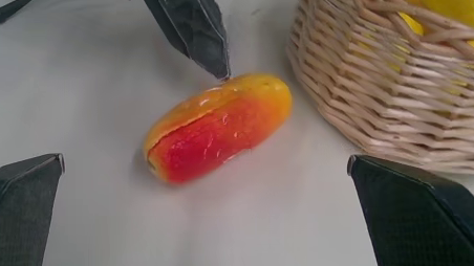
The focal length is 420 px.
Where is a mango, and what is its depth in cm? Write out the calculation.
Location: (227, 120)
Opposite edges: (200, 94), (235, 155)
Size in the image = sqrt((235 - 200)^2 + (155 - 94)^2) = 70 px
True size ≈ 4.1 cm
Depth = focal length * true size / size in the image = 420 * 4.1 / 70 = 24.6 cm
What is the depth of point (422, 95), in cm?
23.2
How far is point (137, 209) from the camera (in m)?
0.25
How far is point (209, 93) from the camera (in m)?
0.24
